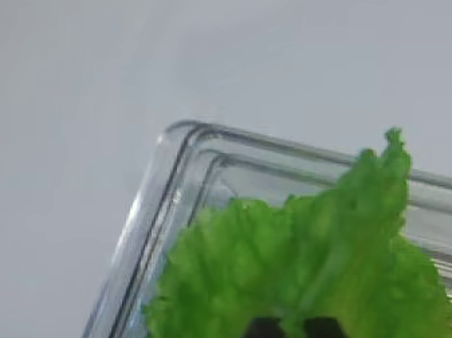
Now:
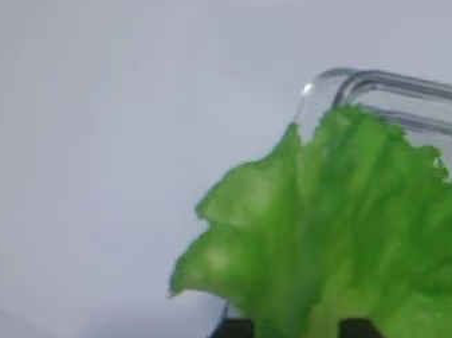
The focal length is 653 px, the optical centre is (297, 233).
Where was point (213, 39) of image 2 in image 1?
[94, 89]
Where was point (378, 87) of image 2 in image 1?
[219, 136]
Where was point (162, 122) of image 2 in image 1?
[47, 161]
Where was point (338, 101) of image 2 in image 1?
[185, 147]
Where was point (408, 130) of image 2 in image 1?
[245, 170]
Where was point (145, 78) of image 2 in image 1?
[31, 122]
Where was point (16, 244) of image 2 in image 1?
out of view
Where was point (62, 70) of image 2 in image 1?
out of view
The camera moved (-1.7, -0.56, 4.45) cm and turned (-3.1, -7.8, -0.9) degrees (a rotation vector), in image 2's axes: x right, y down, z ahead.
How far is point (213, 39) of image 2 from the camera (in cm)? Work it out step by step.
In image 1: (94, 89)
Lens distortion: small
Corrected for the turn = (94, 89) rotated by (3.1, 7.8, 0.9) degrees = (189, 54)
Shift in x = 189 - 213 = -24 px
Pixels from centre = 189 - 297 = -108 px
Depth = (focal length * move right - pixels from centre * move ahead) / shift = (653 * (-1.7) - (-108) * 4.45) / (-24) = (-1110.1 - (-480.6)) / (-24) = -629.5 / (-24) = 26.2 cm
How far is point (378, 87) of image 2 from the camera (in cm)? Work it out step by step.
In image 1: (219, 136)
Lens distortion: small
Corrected for the turn = (219, 136) rotated by (3.1, 7.8, 0.9) degrees = (310, 100)
Shift in x = 310 - 378 = -68 px
Pixels from centre = 310 - 297 = 13 px
Depth = (focal length * move right - pixels from centre * move ahead) / shift = (653 * (-1.7) - 13 * 4.45) / (-68) = (-1110.1 - 57.85) / (-68) = -1167.95 / (-68) = 17.2 cm
